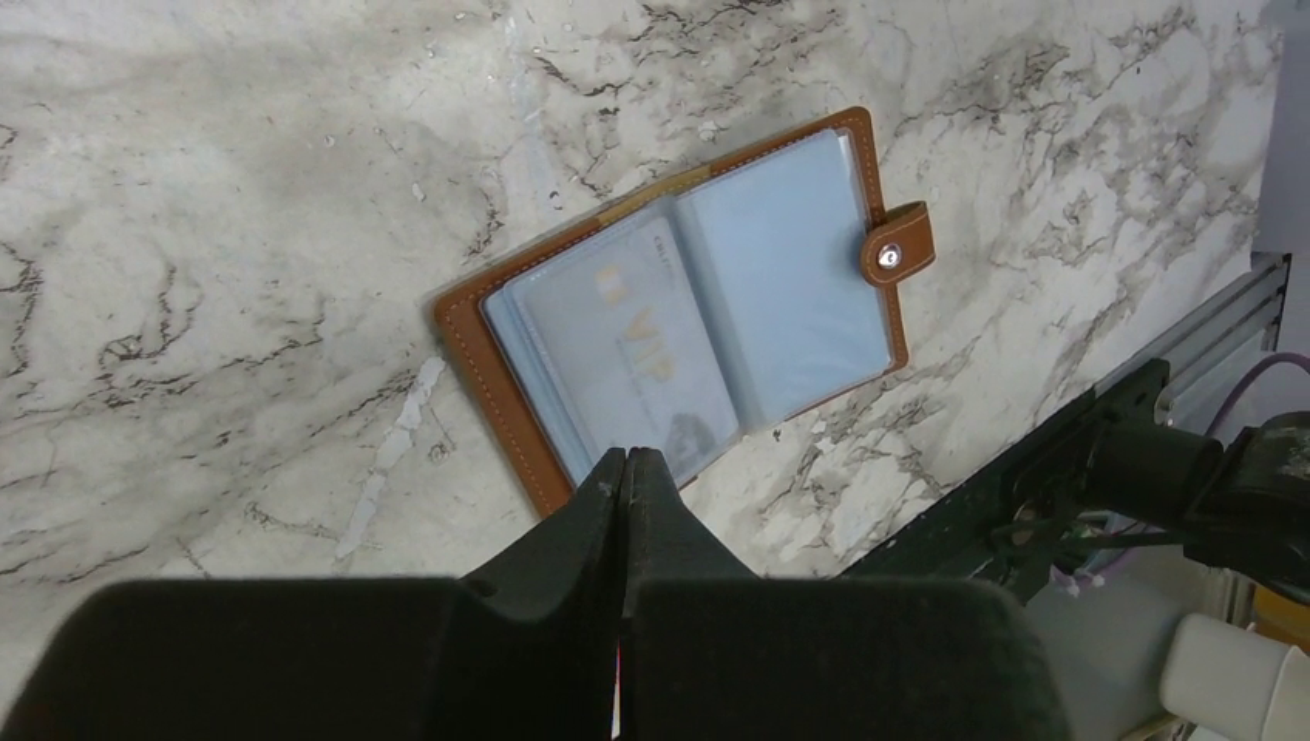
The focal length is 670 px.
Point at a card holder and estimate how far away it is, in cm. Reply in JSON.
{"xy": [694, 315], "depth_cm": 22.5}
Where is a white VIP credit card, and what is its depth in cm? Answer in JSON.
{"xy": [607, 300], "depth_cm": 20.5}
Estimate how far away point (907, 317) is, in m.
0.31
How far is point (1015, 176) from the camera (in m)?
0.33
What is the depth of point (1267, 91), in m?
0.48
